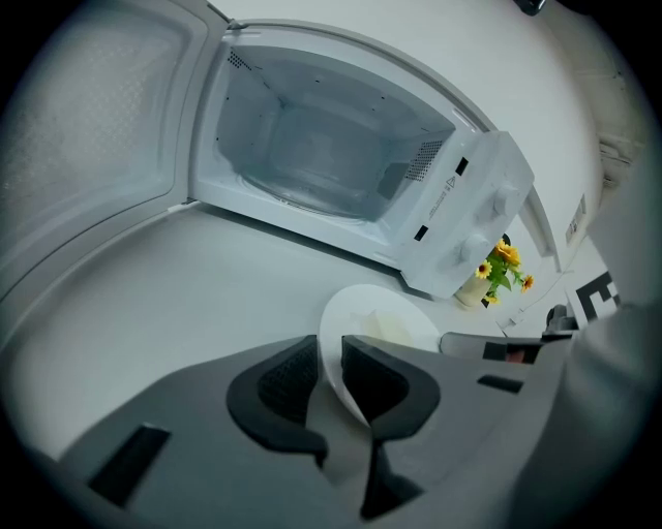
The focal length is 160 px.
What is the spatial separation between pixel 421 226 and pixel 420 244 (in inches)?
1.01

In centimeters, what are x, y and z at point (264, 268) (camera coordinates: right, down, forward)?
(-6.9, 0.6, 15.6)

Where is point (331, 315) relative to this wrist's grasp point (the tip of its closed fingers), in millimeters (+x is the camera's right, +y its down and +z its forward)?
(-7, -8, 21)

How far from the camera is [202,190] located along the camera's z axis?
163 mm

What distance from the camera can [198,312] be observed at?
9.3 centimetres

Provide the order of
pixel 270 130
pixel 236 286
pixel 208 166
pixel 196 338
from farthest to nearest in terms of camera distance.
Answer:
pixel 270 130
pixel 208 166
pixel 236 286
pixel 196 338

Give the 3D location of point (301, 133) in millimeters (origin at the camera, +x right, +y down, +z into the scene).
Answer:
(-74, -329, 328)

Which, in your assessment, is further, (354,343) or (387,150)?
(387,150)

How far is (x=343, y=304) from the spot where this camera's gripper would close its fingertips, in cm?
3.6

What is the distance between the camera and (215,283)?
11.7cm

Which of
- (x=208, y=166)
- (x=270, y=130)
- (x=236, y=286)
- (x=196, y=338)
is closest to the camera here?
(x=196, y=338)

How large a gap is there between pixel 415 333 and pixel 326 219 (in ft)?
0.564

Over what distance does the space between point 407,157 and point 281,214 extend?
23.5cm

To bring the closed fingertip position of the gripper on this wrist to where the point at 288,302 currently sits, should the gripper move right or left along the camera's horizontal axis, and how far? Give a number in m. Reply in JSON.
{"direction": "left", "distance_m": 0.046}

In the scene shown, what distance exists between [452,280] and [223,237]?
12.58 inches

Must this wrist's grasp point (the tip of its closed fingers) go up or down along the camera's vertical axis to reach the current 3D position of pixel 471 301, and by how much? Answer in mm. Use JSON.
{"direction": "down", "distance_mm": 32}

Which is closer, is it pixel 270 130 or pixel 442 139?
pixel 442 139

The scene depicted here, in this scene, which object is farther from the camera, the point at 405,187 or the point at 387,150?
the point at 387,150

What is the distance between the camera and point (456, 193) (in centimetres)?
15.6

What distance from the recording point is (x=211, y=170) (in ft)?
0.563

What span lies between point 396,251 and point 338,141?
0.329 metres

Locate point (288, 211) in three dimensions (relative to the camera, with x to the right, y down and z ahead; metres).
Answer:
(-0.053, -0.065, 0.187)

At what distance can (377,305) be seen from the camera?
0.156 m

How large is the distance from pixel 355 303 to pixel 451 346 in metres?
0.119

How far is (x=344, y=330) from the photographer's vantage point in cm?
12.9

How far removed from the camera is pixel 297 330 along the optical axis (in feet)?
0.389

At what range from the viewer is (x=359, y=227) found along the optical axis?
8.79 inches
